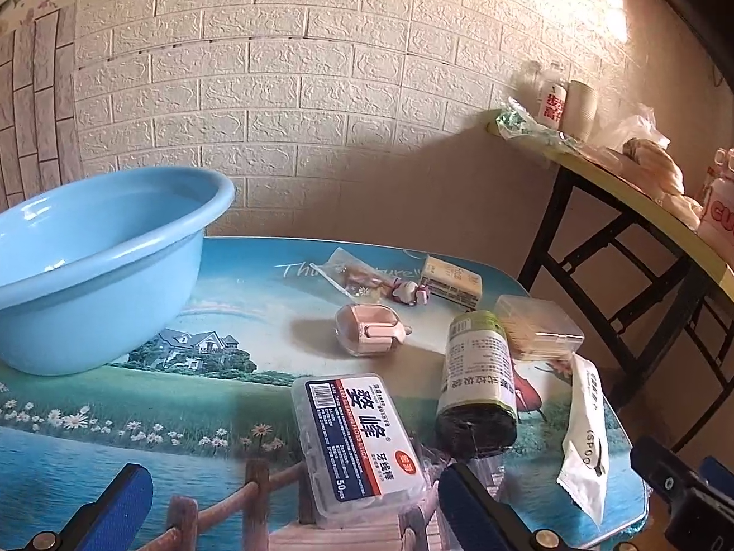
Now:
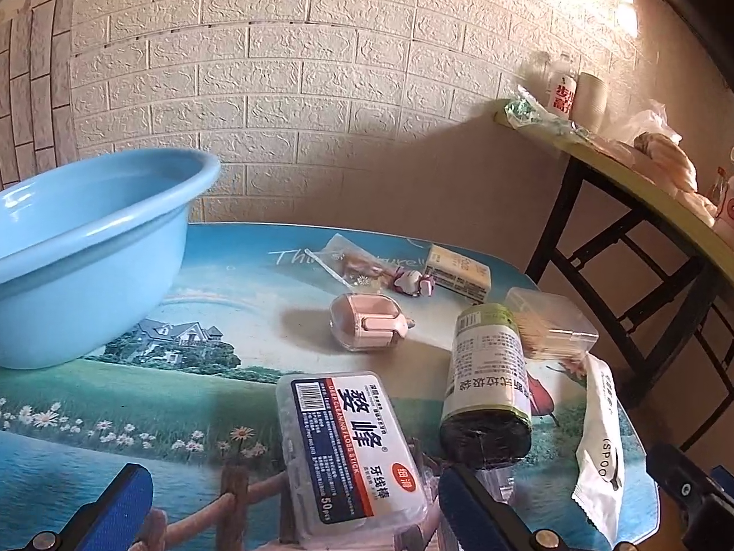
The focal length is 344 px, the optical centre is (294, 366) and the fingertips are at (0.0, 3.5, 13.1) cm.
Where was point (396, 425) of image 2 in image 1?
[398, 419]
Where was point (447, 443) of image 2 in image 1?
[443, 435]
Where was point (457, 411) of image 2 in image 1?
[451, 405]
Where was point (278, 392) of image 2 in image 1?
[294, 392]
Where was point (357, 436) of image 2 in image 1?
[364, 428]
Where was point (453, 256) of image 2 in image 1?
[446, 267]
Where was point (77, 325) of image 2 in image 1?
[103, 336]
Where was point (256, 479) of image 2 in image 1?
[275, 470]
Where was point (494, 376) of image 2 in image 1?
[482, 375]
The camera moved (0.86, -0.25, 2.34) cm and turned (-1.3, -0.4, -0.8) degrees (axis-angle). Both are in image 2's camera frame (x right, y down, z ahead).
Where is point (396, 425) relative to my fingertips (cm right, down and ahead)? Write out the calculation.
In image 1: (398, 419)
Lens distortion: too large to triangulate
Depth ≈ 15.1 cm
Right of the camera ≈ 4.7 cm
Down from the camera ≈ 2.7 cm
Offset = (right, down, depth) − fingertips = (4.7, 2.7, 15.1) − (0.0, 3.5, 13.1) = (4.7, -0.8, 2.0) cm
Between the fingers? no
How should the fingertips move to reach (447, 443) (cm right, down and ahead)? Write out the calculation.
In image 1: (443, 435)
Lens distortion: significant, but it mostly cancels in the depth
Without the rotation = (443, 435) rotated by (1.3, 0.4, 0.8) degrees = (444, 429)
Disparity in y = 429 − 443 = -14 px
Pixels from centre = 429 − 366 = 63 px
Depth = (focal length × move down − pixels from centre × move ahead) ÷ disparity = (344 × (-0.25) − 63 × 2.34) ÷ (-14) = (-86 − 147.42) ÷ (-14) = -233.42 ÷ (-14) = 16.7 cm
Right of the camera ≈ 8.1 cm
Down from the camera ≈ 4.1 cm
Offset = (right, down, depth) − fingertips = (8.1, 4.1, 16.7) − (0.0, 3.5, 13.1) = (8.1, 0.6, 3.6) cm
Between the fingers? no
